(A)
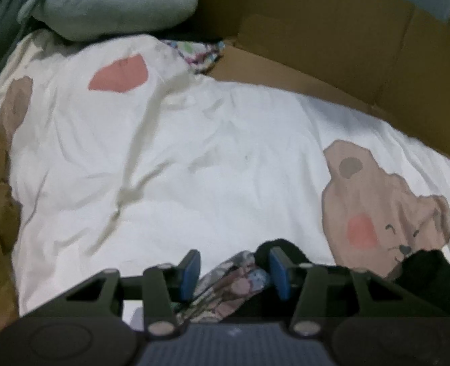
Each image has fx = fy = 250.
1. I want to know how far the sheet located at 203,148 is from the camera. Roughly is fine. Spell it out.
Two hundred forty-one millimetres
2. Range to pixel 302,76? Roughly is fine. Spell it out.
Four hundred thirteen millimetres
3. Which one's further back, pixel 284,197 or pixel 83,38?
Pixel 83,38
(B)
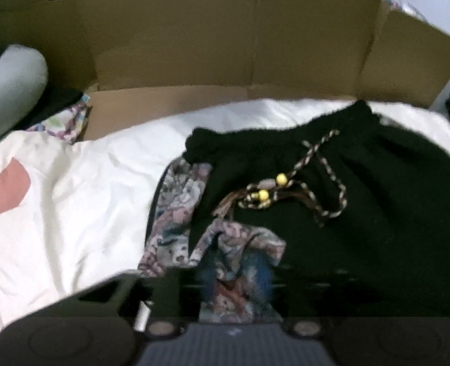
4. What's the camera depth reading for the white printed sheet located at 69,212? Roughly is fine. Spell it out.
Two hundred twenty-six millimetres
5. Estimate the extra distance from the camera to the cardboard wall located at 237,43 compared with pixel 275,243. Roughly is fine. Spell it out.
Two hundred seventeen millimetres
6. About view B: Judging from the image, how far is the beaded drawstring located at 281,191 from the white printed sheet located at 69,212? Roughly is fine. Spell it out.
Two hundred twenty-nine millimetres
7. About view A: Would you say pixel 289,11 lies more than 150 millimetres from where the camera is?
Yes
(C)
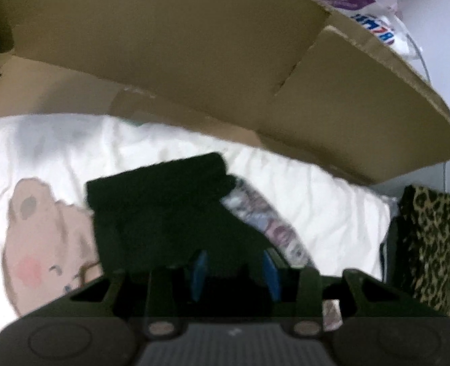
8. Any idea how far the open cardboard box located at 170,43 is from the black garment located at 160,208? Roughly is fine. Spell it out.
One hundred ninety-six millimetres
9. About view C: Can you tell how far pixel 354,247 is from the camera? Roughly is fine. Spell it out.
Three hundred one millimetres
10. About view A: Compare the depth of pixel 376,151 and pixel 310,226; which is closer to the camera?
Pixel 310,226
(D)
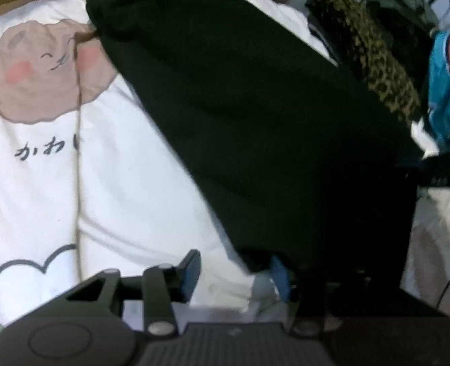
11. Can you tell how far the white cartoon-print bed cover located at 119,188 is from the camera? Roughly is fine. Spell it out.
One hundred sixty-nine millimetres
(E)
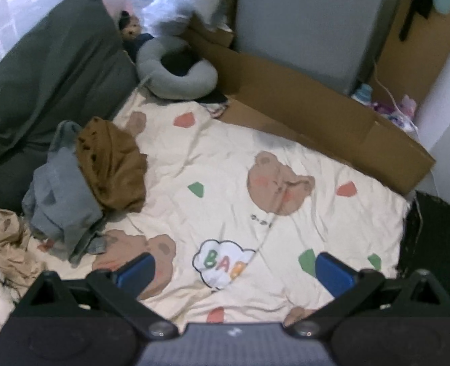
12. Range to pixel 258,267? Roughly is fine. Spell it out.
Five hundred fifty-seven millimetres
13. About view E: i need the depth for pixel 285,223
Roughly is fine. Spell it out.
Six hundred twenty-seven millimetres
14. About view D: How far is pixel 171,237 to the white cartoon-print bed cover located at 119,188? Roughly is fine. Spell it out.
Fifty-three millimetres
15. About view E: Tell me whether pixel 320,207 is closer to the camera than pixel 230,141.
Yes
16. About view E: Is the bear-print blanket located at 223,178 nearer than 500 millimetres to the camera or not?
No
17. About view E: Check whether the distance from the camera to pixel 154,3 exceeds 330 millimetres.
Yes
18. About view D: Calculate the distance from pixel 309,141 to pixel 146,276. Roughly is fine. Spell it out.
One hundred ninety-three millimetres
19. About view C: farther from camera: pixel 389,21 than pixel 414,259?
No
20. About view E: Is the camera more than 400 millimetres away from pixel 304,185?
Yes
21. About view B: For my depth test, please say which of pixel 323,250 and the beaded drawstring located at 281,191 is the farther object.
The beaded drawstring located at 281,191
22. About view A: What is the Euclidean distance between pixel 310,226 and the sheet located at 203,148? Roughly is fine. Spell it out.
One hundred twenty-six millimetres
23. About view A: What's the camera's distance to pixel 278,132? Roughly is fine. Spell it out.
Two hundred sixty-three millimetres
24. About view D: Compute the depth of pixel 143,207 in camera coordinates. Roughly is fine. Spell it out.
One hundred seventy millimetres
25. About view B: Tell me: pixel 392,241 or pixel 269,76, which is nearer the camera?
Pixel 392,241
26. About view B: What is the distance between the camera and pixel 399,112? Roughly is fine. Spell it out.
Three hundred eighty-one millimetres
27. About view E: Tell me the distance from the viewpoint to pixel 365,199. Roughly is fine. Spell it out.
Six hundred seventy-seven millimetres
